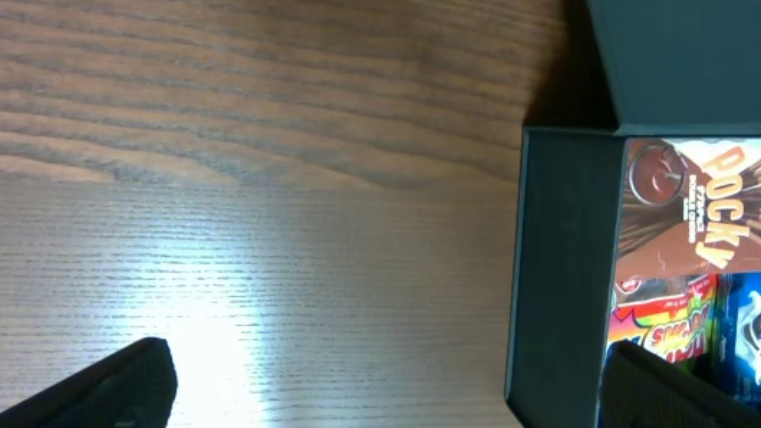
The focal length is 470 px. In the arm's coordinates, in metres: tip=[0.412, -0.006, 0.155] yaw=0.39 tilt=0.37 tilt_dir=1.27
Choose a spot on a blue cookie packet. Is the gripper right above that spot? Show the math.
Blue cookie packet: pixel (755, 319)
Where the gripper would land: (310, 210)
Offset right in the image ~ 0.265 m
Offset up in the image ~ -0.070 m
Image right, in the arm's axes = (cos(yaw), sin(yaw)) = (cos(0.39), sin(0.39)) = (0.925, 0.380)
Image up, in the arm's axes = (-sin(yaw), cos(yaw)) = (-0.380, 0.925)
Move = offset right * image right + offset up * image up = 0.265 * (0.925, 0.380) + (-0.070) * (-0.380, 0.925) = (0.272, 0.036) m
Goal = tip + move = (0.412, -0.006) + (0.272, 0.036) = (0.684, 0.030) m
Distance to move = sqrt(0.272**2 + 0.036**2) = 0.274 m
Lined up (within 0.02 m)? 0.274 >= 0.02, so no
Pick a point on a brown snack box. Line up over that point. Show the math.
Brown snack box: pixel (720, 200)
Where the gripper would land: (310, 210)
Offset right in the image ~ 0.206 m
Offset up in the image ~ 0.008 m
Image right, in the arm's axes = (cos(yaw), sin(yaw)) = (cos(0.39), sin(0.39)) = (0.925, 0.380)
Image up, in the arm's axes = (-sin(yaw), cos(yaw)) = (-0.380, 0.925)
Move = offset right * image right + offset up * image up = 0.206 * (0.925, 0.380) + 0.008 * (-0.380, 0.925) = (0.188, 0.086) m
Goal = tip + move = (0.412, -0.006) + (0.188, 0.086) = (0.600, 0.080) m
Distance to move = sqrt(0.188**2 + 0.086**2) = 0.207 m
Already lined up (within 0.02 m)? 0.207 >= 0.02, so no
